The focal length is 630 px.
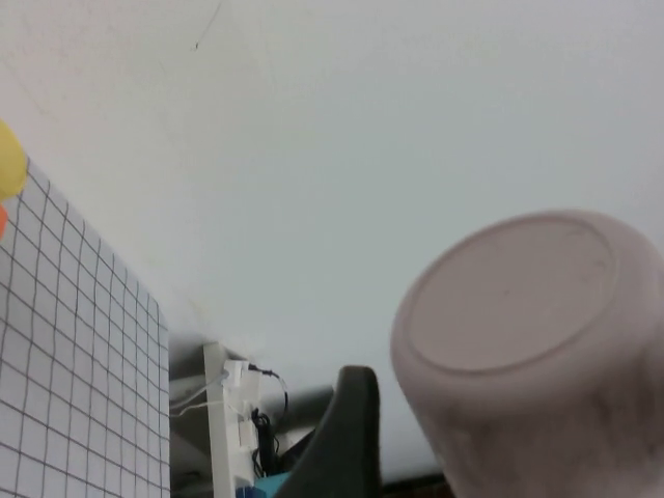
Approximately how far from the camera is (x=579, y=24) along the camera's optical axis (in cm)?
57.8

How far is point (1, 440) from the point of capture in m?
0.47

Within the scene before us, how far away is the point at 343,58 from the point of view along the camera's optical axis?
1.889 ft

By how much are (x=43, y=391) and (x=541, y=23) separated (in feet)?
1.78

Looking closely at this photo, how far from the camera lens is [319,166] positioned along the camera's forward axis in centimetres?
67.4

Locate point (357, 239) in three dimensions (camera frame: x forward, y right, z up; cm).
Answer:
(77.7, 2.8, 2.0)

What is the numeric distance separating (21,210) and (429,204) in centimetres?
42.9

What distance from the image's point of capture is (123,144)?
24.56 inches

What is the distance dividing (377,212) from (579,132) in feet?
0.77

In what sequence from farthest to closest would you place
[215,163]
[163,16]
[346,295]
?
[346,295]
[215,163]
[163,16]

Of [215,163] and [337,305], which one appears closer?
[215,163]

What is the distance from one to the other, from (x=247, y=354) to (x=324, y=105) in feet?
1.50

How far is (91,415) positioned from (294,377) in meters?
0.44

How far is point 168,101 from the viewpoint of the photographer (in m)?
0.59

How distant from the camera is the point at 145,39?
0.54 metres

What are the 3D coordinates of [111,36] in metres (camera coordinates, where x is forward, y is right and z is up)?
(0.533, -0.187, 0.183)

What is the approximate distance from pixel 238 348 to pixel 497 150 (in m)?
0.47

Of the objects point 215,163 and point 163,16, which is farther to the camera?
point 215,163

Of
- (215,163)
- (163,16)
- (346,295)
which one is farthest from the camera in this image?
(346,295)

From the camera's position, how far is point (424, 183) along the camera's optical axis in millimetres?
713

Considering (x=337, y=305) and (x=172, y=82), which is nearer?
(x=172, y=82)

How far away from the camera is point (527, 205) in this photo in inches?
30.29

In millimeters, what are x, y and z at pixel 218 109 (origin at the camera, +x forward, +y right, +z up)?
(602, -111, 139)
